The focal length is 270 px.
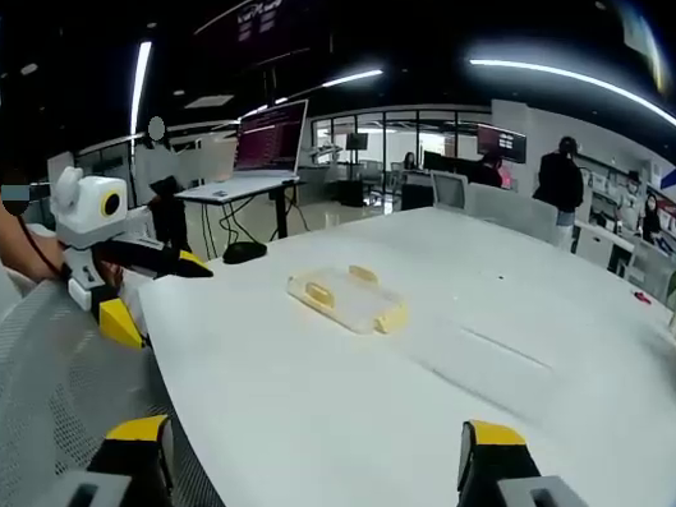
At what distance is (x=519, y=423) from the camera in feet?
0.588

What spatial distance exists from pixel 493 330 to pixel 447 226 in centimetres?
59.4

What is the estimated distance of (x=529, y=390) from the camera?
0.708 ft

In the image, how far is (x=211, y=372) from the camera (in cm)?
25.0

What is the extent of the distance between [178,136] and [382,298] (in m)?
5.867

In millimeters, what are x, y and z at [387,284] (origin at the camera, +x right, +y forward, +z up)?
(85, 453, -51)

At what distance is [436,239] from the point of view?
2.330ft

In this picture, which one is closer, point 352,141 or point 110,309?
point 110,309

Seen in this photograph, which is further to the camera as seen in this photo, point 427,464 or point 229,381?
point 229,381

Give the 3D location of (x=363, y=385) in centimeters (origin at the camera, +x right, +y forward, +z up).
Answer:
(2.8, 24.5, -13.0)

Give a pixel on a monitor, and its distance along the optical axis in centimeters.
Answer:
(272, 138), 77.6 centimeters

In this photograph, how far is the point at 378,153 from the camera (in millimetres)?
5175

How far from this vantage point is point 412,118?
15.709 feet

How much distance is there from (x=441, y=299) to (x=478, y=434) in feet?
1.149

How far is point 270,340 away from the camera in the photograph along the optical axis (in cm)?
30.9

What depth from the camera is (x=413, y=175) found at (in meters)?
3.908

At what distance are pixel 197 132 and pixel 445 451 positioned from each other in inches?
237.00

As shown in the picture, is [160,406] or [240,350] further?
[240,350]
